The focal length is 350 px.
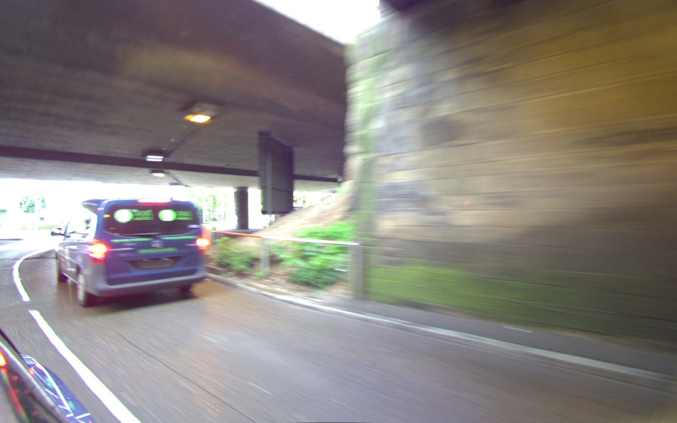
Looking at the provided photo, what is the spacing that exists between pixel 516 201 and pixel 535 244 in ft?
1.78

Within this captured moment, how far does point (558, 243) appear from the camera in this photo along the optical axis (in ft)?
13.0

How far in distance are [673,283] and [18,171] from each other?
28.3 metres

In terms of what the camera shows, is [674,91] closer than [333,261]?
Yes

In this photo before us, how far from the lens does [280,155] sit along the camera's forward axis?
14379 millimetres

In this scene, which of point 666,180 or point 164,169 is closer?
point 666,180

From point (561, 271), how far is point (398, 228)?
84.0 inches

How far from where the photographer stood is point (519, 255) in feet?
13.9

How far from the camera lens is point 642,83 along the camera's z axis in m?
3.56

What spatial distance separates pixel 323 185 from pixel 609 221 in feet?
102

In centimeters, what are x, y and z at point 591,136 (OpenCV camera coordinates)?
(277, -77, 378)

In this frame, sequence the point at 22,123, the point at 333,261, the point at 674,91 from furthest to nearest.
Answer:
the point at 22,123 → the point at 333,261 → the point at 674,91

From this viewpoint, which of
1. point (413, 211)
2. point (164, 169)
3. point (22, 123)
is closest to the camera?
point (413, 211)

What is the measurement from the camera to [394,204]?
536 centimetres

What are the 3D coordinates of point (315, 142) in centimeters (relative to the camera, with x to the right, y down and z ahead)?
(-72, -271, 1436)

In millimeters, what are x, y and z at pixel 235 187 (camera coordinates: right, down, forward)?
(-9426, -2161, 33728)

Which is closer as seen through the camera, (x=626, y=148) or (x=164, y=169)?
(x=626, y=148)

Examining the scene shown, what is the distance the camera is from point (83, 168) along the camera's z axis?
67.9ft

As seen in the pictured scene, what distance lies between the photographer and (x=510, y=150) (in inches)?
170

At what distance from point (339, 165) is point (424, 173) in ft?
50.9

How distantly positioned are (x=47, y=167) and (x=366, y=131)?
71.9 feet

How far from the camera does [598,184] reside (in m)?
3.74

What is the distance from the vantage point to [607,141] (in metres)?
3.71
